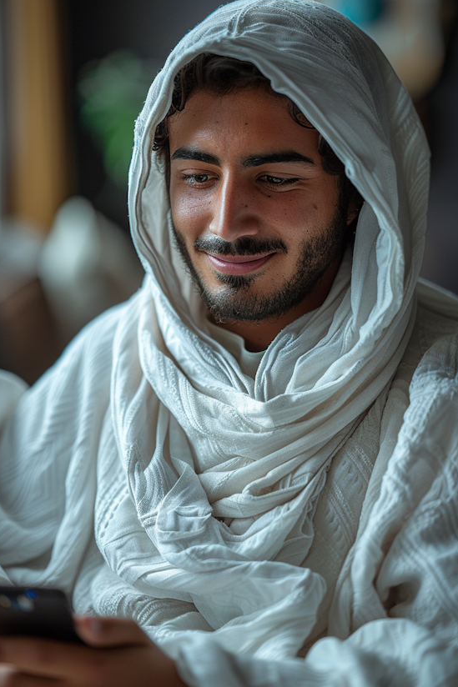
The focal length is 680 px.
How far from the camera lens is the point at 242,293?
1114mm

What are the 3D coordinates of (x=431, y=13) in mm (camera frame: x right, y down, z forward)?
(816, -1328, 2754)

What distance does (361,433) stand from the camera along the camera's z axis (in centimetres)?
104

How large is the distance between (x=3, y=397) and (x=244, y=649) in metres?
0.70

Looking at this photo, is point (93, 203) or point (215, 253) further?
point (93, 203)

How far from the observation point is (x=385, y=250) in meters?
1.03

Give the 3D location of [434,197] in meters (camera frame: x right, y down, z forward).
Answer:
(0.89, -0.63, 2.95)

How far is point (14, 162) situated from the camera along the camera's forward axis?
3.25 m

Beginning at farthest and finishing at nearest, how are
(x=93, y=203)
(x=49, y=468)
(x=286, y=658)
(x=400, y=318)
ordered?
1. (x=93, y=203)
2. (x=49, y=468)
3. (x=400, y=318)
4. (x=286, y=658)

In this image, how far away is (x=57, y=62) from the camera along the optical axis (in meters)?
3.27

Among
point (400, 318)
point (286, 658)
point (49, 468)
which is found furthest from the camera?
point (49, 468)

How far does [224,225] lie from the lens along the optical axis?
1037 mm

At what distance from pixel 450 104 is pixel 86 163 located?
5.90 ft

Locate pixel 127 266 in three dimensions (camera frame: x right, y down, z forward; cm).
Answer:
(-45, -34, 300)

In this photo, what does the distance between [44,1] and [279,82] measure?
8.80ft

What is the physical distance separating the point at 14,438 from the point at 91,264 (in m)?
1.53

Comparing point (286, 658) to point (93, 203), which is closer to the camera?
point (286, 658)

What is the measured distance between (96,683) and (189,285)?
0.71 m

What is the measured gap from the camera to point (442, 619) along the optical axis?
838 millimetres

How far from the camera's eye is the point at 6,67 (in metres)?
3.14

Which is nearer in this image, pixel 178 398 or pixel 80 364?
pixel 178 398

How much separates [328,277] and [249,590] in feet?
1.77

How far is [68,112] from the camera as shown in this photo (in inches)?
135
